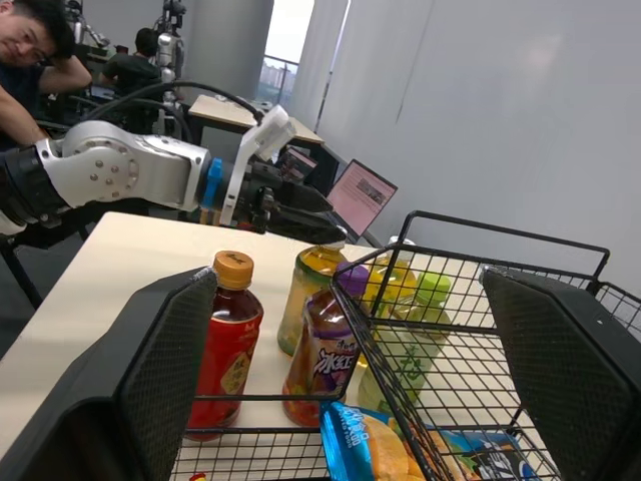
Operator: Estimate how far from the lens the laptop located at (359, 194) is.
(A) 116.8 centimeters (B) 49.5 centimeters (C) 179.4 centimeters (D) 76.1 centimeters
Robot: (A) 116.8 centimeters
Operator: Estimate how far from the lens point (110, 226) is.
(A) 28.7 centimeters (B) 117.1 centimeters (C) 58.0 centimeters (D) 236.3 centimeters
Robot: (C) 58.0 centimeters
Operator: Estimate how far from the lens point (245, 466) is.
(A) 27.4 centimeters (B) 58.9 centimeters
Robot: (A) 27.4 centimeters
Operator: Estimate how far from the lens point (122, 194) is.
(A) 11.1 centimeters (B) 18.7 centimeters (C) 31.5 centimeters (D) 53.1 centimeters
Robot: (C) 31.5 centimeters
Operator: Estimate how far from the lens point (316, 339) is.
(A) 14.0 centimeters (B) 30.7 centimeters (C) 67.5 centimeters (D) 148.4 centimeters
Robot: (B) 30.7 centimeters
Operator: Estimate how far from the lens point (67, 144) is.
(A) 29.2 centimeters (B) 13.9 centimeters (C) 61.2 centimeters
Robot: (A) 29.2 centimeters
